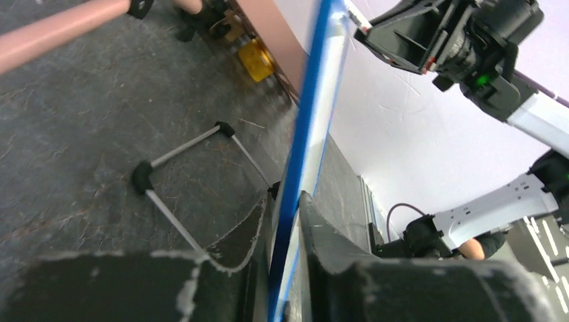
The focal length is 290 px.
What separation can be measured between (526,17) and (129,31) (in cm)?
44.6

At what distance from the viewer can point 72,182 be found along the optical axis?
17.2 cm

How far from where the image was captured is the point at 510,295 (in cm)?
3.2

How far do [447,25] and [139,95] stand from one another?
329mm

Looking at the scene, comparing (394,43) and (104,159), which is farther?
(394,43)

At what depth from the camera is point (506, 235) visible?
1105 millimetres

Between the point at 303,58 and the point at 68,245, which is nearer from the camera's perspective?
the point at 68,245

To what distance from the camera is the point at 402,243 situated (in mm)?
637

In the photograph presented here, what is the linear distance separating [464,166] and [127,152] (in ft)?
2.954

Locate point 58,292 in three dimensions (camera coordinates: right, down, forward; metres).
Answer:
(-0.026, 0.015, 0.032)

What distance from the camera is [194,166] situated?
0.891 ft

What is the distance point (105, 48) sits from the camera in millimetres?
240

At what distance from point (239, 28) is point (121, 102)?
28.1 centimetres

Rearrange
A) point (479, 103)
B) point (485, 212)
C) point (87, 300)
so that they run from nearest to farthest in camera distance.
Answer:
point (87, 300), point (479, 103), point (485, 212)

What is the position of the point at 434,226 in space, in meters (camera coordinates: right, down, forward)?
(0.301, 0.133, 0.599)

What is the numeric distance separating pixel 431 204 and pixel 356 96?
439 mm

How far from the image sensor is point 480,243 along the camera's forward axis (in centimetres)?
106.6

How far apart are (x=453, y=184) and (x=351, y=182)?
35.7 centimetres

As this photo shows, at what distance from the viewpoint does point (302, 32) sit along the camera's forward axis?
726 millimetres

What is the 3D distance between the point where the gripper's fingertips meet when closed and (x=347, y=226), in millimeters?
459

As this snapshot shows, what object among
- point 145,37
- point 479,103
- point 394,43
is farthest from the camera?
point 479,103

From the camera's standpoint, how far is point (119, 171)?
20.2 cm

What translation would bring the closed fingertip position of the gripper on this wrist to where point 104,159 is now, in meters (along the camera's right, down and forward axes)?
(-0.123, -0.020, 0.046)

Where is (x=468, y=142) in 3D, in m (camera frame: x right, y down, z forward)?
(0.502, -0.056, 0.811)

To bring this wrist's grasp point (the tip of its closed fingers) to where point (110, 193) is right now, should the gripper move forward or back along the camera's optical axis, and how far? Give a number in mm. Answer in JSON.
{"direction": "forward", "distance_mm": 39}

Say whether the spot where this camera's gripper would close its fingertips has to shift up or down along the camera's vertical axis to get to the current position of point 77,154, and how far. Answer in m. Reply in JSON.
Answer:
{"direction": "up", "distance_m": 0.023}
